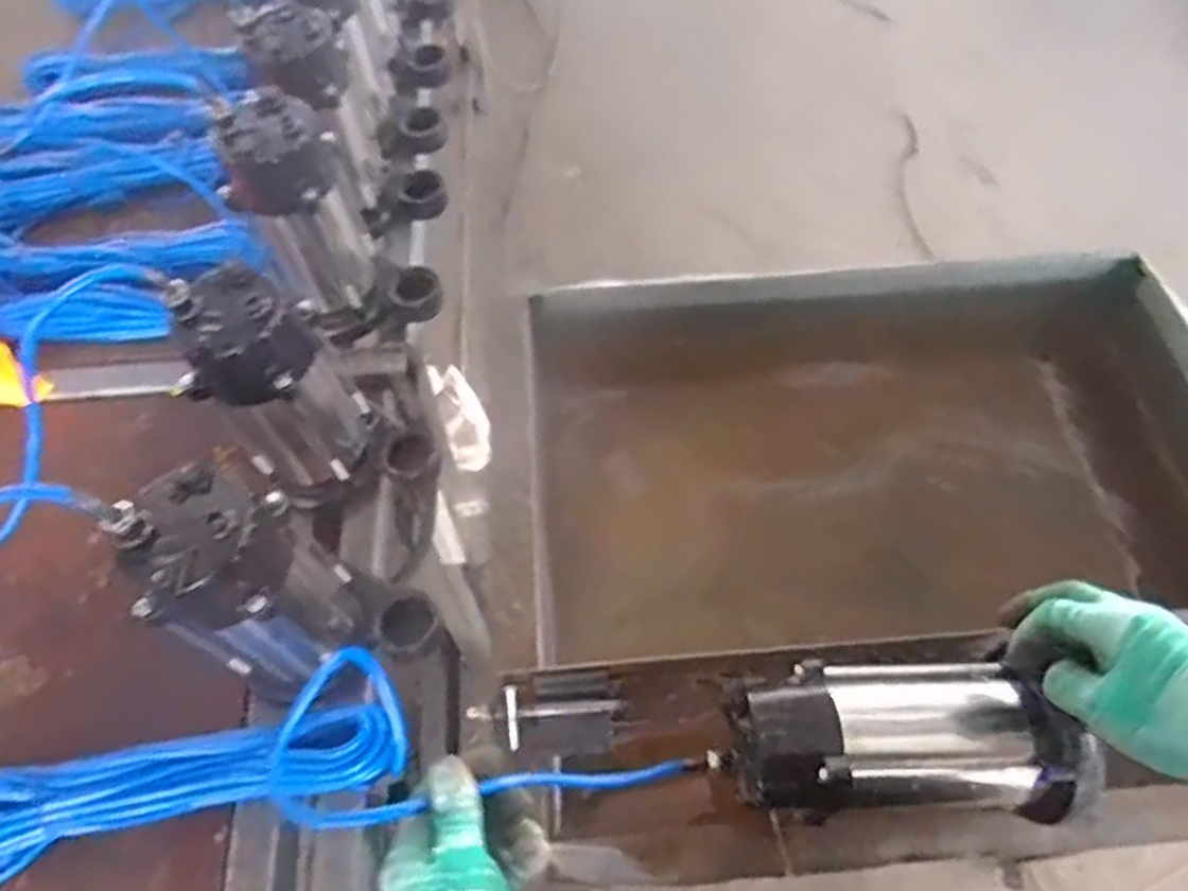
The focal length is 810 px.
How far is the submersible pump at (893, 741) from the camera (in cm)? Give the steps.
Edges: (731, 729), (1102, 746)
True size ~ 26.1 cm
Size in pixels = sqrt((1102 - 731)**2 + (746 - 729)**2) = 371 px
Distance = focal length * true size / size in pixels = 810 * 26.1 / 371 = 57.0 cm
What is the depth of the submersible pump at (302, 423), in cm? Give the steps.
Edges: (168, 284), (425, 554)
True size ~ 32.4 cm
Size in pixels = sqrt((425 - 168)**2 + (554 - 284)**2) = 373 px
Distance = focal length * true size / size in pixels = 810 * 32.4 / 373 = 70.4 cm
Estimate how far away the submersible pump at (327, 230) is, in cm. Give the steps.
Edges: (265, 88), (423, 322)
True size ~ 27.7 cm
Size in pixels = sqrt((423 - 265)**2 + (322 - 88)**2) = 282 px
Distance = focal length * true size / size in pixels = 810 * 27.7 / 282 = 79.6 cm
